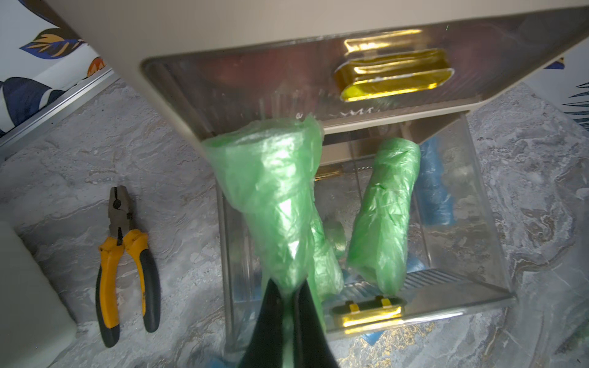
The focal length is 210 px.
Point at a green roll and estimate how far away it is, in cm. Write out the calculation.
Pixel: (377, 253)
Edges: (374, 283), (392, 138)
Apparent size = √((392 − 374)² + (283 − 138)²) = 146 px
Real size ≈ 11.0 cm
Distance from the camera = focal length × real size ÷ apparent size = 210 × 11.0 ÷ 146 = 15.8 cm
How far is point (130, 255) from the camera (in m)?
0.235
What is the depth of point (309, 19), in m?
0.061
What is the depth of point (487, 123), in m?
0.325
